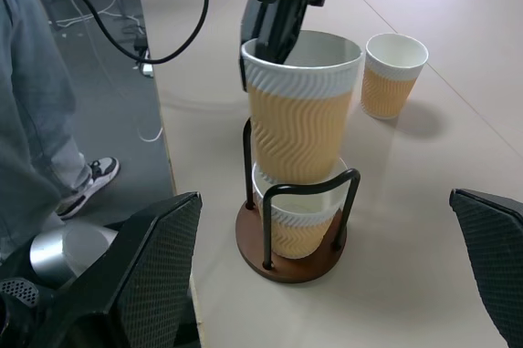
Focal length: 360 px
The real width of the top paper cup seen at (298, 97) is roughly 6 cm.
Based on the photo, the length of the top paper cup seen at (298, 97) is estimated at 10 cm.
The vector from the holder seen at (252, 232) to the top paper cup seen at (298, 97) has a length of 17 cm.
